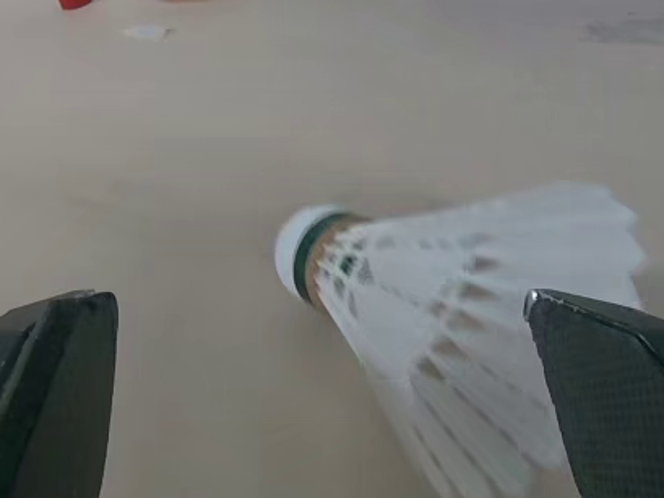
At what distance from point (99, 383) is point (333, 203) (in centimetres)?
12.8

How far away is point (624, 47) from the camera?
26.3cm

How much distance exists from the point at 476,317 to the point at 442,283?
11mm

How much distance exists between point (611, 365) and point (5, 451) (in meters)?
0.071

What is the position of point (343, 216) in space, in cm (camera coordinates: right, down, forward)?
(0.3, -0.9, 16.9)

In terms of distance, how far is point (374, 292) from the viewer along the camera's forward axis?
0.151m

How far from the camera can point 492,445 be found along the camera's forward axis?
134 mm

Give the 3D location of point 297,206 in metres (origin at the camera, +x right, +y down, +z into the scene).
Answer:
(-0.011, -0.014, 0.206)

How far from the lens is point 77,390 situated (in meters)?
0.075

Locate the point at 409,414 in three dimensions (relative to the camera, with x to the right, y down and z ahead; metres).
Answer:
(0.017, 0.037, 0.143)

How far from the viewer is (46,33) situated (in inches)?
13.35

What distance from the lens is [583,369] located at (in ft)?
0.296

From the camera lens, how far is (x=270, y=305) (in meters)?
0.179

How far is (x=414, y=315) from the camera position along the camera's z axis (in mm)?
148

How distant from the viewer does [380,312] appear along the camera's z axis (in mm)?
149
